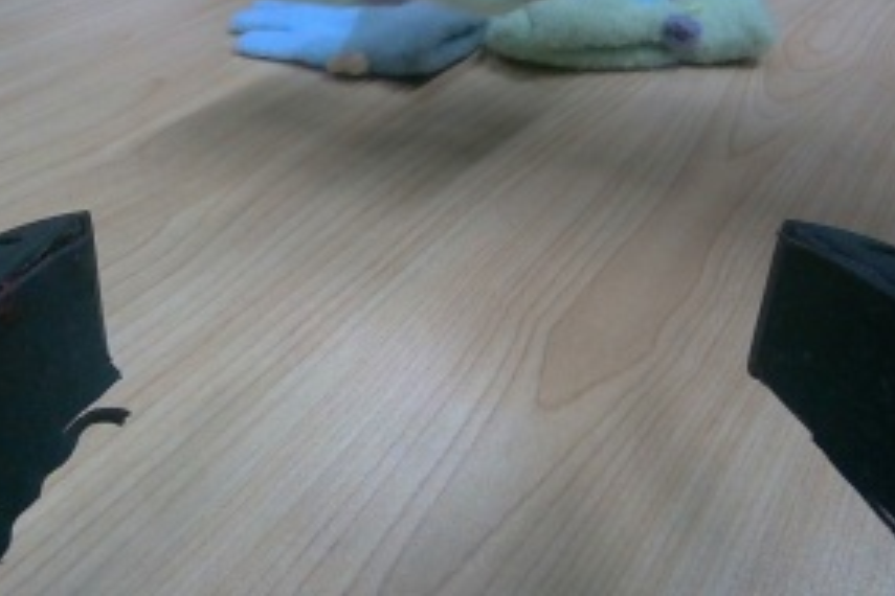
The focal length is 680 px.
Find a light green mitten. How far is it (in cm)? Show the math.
Location: (617, 23)
Edges: (494, 18), (770, 18)
Size in the image = 770 - 494 = 276 px
Real size ≈ 11.3 cm
Distance = focal length * real size / size in the image = 680 * 11.3 / 276 = 27.8 cm
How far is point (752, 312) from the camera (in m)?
0.171
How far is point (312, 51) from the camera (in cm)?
30.4
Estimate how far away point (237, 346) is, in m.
0.175
